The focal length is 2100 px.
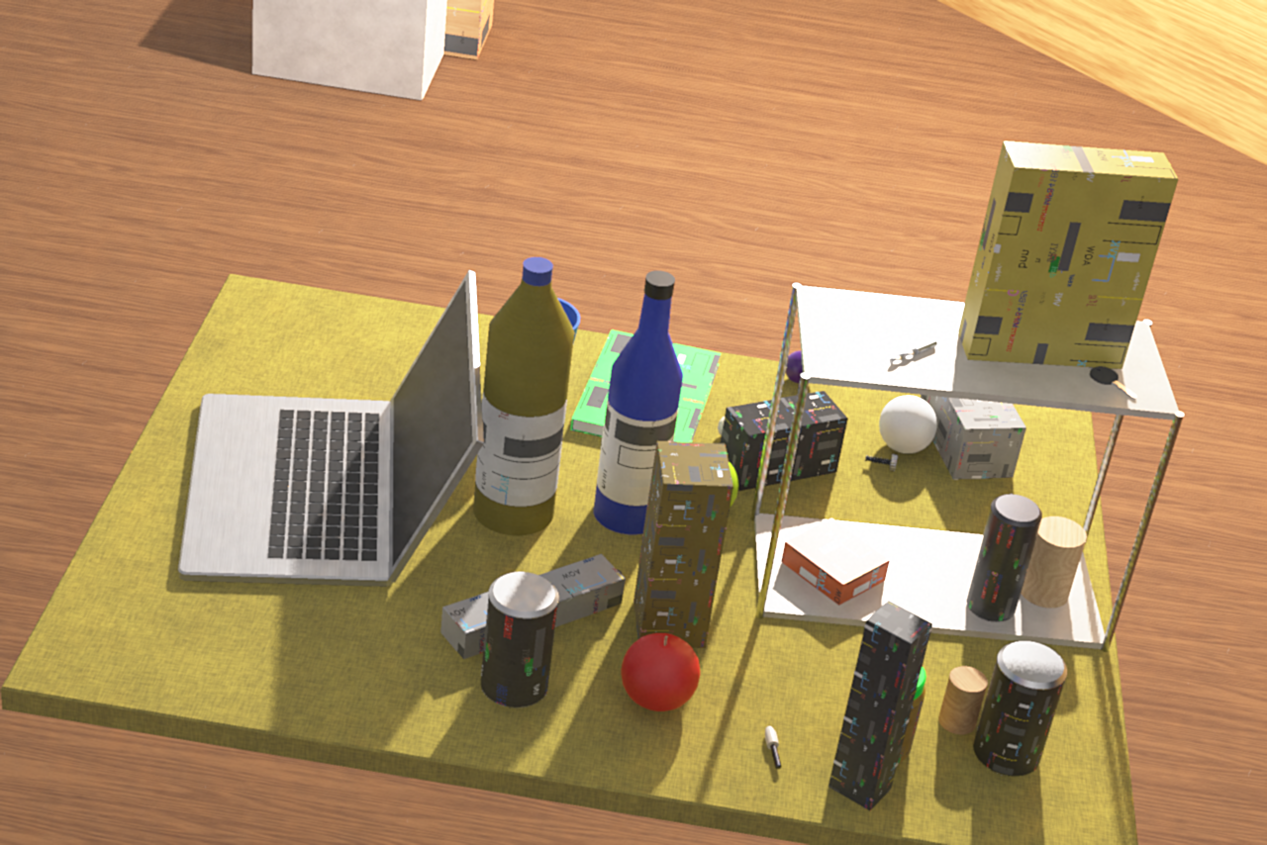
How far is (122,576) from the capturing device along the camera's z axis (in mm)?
2118

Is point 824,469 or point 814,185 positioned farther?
point 814,185

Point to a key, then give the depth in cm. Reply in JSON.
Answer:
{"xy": [1109, 379], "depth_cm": 205.5}

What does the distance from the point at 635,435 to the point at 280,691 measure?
45.6cm

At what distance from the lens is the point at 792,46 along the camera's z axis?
494.5 centimetres

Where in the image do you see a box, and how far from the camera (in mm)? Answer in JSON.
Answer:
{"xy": [977, 436], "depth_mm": 2386}

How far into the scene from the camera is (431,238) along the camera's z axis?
13.238ft

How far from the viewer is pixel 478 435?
6.752 feet

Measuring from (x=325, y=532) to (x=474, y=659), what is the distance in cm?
23.4

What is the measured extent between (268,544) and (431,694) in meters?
0.26

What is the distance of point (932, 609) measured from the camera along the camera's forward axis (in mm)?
2207

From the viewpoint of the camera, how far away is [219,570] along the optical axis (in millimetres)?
2123

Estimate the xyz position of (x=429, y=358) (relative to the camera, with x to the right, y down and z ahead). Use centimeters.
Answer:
(-22.5, -7.0, 231.7)

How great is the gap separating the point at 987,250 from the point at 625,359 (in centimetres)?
39.3

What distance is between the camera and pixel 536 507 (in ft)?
7.31

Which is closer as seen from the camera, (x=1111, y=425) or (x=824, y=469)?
(x=824, y=469)

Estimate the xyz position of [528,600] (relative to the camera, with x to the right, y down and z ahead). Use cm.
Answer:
(-9.9, 16.6, 196.9)

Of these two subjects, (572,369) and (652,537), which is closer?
(652,537)

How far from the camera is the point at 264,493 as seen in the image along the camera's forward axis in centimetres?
223.5
